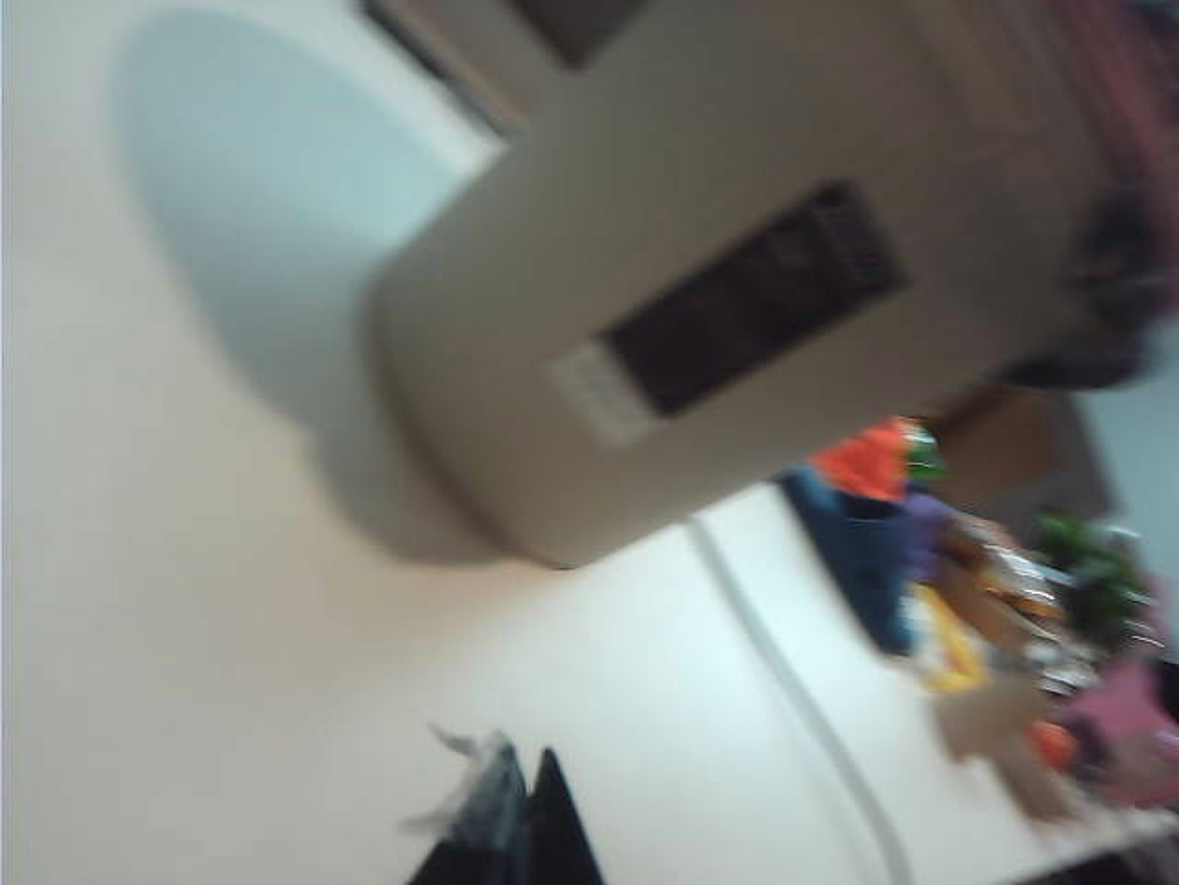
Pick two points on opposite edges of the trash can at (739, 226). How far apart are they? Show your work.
True size ~ 26.8 cm
Edges: (395, 387), (1068, 73)
Apparent size = sqrt((1068 - 395)**2 + (387 - 73)**2) = 743 px
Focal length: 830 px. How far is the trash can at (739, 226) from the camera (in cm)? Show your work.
Distance = focal length * true size / apparent size = 830 * 26.8 / 743 = 29.9 cm
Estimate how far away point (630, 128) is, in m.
0.290
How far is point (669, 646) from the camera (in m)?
0.465
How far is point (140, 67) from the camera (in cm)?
33.8
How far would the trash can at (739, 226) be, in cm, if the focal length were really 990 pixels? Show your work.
Distance = focal length * true size / apparent size = 990 * 26.8 / 743 = 35.7 cm
